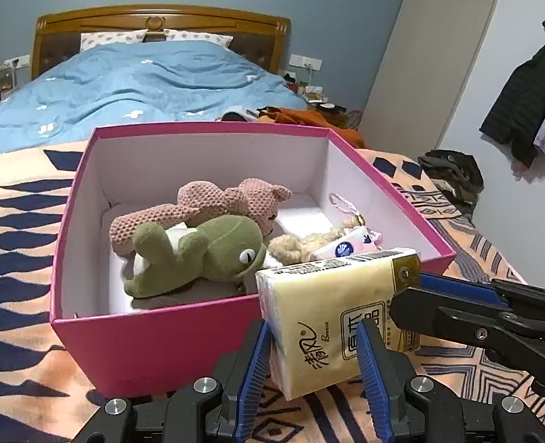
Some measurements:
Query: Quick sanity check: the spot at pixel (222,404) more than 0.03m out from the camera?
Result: yes
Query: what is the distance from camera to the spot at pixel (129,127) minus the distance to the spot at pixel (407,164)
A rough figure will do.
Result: -0.35m
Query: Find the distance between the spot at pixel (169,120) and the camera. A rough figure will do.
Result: 0.80m
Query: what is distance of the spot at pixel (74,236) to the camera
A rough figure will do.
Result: 0.19m
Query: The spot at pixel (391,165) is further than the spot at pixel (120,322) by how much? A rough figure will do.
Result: 0.49m
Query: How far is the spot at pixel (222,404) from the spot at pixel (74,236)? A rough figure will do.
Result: 0.18m
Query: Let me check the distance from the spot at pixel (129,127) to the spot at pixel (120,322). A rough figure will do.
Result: 0.24m
